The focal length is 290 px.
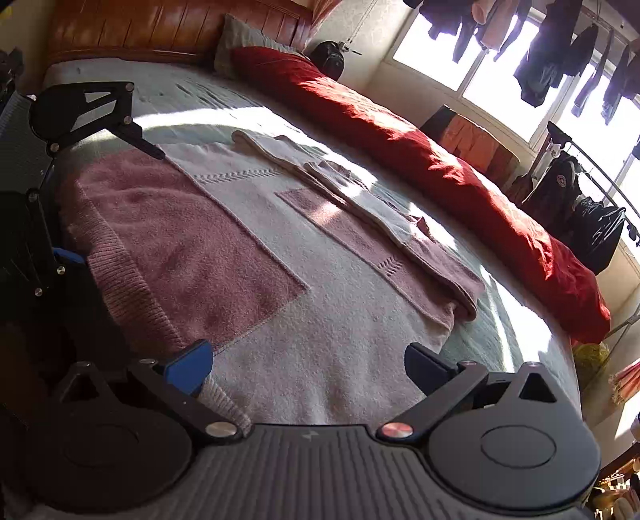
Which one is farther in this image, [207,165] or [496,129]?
[496,129]

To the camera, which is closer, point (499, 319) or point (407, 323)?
point (407, 323)

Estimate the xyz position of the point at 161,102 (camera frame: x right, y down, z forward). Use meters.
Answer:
(-0.330, -0.385, 0.523)

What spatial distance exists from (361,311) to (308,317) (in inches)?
2.33

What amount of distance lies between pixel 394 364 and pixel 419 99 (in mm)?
2690

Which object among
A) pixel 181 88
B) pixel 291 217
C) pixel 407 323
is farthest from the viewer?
pixel 181 88

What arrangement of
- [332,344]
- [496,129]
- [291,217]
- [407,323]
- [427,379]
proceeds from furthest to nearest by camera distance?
[496,129], [291,217], [407,323], [332,344], [427,379]

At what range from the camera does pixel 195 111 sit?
1.815 ft

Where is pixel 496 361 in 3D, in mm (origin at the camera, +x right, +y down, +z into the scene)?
(261, 120, 346)

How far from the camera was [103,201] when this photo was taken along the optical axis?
24.9 cm

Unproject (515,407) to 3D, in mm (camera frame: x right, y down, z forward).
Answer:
(49, 32, 54)

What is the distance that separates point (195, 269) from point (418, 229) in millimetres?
388

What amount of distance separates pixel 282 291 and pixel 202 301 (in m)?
0.072

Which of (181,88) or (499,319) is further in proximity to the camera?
(181,88)

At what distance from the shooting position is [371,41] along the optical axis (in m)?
1.967

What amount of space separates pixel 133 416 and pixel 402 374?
0.236 m

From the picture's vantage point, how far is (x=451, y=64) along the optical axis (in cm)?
191.4

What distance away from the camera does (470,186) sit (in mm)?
729

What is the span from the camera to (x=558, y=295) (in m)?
0.624

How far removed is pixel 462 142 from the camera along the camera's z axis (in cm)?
158.8

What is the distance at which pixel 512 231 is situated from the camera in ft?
2.226

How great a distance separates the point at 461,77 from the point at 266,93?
1991mm

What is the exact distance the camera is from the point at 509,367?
13.78 inches
